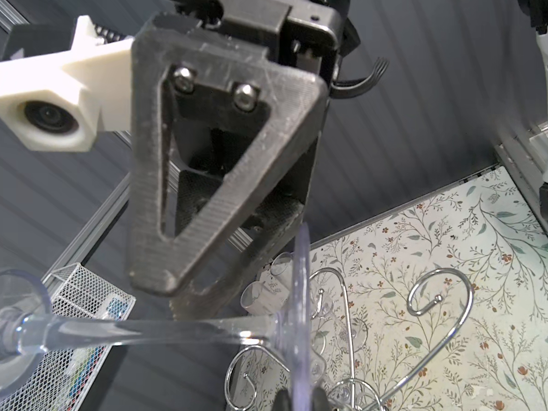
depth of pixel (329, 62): 0.126 metres.
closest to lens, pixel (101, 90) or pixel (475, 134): Pixel (101, 90).
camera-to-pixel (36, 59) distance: 0.144 metres.
